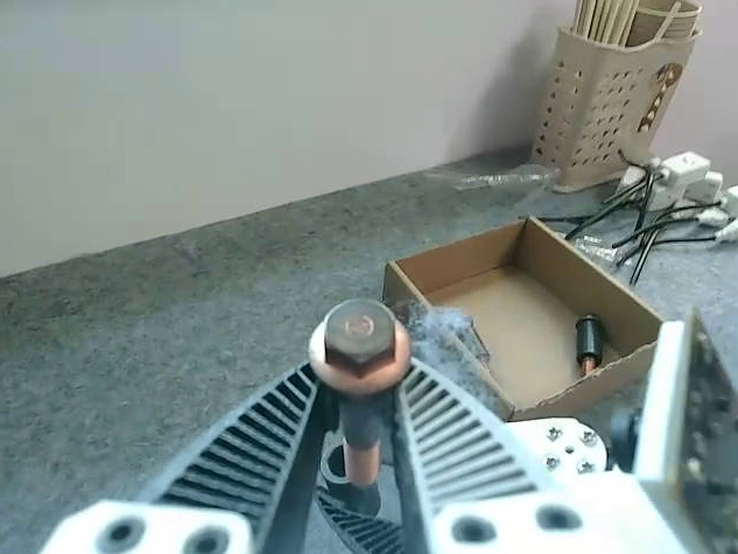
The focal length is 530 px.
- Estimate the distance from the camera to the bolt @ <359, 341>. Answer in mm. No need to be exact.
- 112mm
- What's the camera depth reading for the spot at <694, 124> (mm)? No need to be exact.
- 809mm
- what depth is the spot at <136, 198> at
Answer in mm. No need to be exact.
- 471mm
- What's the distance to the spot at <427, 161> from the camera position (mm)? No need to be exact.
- 622mm
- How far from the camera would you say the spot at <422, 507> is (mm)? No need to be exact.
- 82mm
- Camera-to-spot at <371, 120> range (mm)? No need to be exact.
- 547mm
